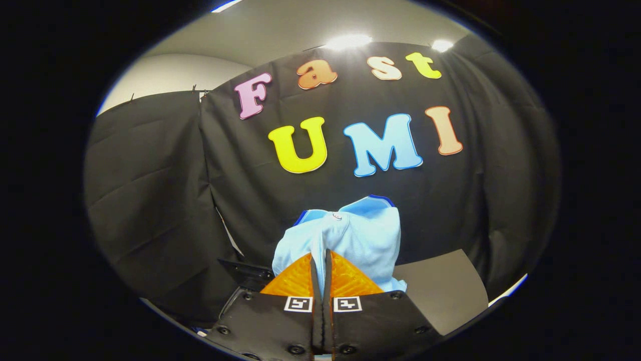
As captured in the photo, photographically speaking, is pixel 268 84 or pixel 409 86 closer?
pixel 409 86

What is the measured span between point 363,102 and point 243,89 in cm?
76.7

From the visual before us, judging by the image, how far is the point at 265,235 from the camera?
926 mm

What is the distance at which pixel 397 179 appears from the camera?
778 millimetres

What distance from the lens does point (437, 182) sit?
2.383 ft

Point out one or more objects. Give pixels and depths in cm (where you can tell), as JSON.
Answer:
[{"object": "light blue garment", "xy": [350, 235]}, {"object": "dark angled panel", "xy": [248, 273], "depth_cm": 43.9}]

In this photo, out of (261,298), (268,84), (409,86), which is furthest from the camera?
(268,84)

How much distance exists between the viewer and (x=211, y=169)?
851 mm

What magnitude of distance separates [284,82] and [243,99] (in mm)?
284

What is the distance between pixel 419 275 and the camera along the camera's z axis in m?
0.350

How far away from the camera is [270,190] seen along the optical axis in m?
0.903

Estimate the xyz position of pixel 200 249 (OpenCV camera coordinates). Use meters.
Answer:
(-0.744, 0.430, 0.699)

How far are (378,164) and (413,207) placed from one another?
0.332 m

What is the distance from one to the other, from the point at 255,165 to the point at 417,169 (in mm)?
886

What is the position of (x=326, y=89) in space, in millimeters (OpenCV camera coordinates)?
(9, -601, 736)

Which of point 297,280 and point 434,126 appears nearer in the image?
point 297,280

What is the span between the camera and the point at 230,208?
87.6 centimetres

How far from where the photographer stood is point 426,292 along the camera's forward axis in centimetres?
28.3
